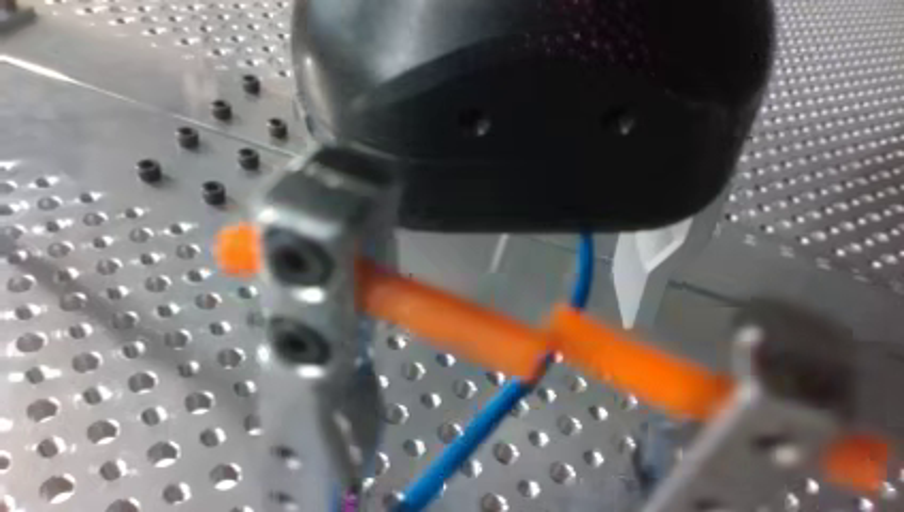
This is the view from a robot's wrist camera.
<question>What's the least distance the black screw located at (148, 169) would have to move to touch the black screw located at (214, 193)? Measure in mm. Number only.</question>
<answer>20</answer>
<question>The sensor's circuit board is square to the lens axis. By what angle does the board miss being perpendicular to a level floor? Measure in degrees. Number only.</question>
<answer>41</answer>
